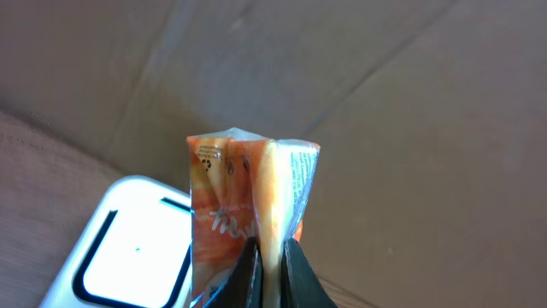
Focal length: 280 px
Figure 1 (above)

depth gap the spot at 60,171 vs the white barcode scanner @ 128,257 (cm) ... 8
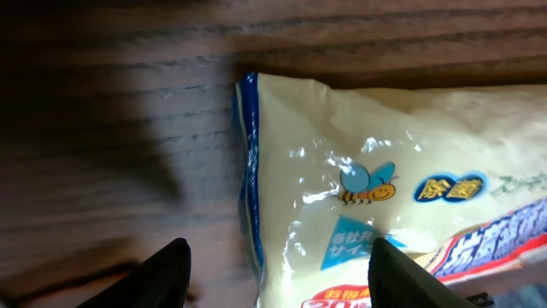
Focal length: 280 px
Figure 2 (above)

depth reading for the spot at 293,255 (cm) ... 9
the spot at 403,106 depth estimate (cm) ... 7
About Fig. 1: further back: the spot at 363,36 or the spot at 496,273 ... spot at 496,273
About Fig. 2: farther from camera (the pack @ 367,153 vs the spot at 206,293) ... spot at 206,293
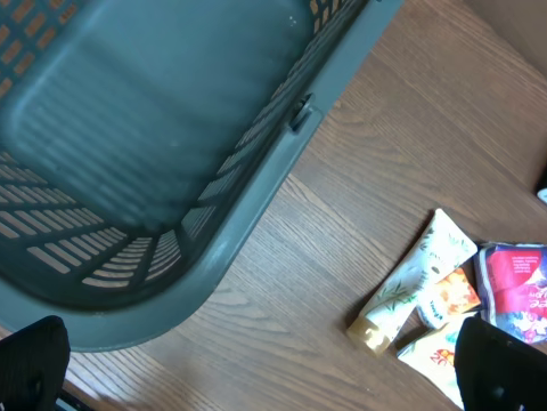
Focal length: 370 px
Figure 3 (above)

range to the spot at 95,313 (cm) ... 17
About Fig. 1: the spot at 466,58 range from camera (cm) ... 19
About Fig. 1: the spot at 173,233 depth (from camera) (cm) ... 23
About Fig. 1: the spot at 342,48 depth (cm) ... 20
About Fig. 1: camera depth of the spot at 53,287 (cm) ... 18
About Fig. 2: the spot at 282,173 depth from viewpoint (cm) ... 7
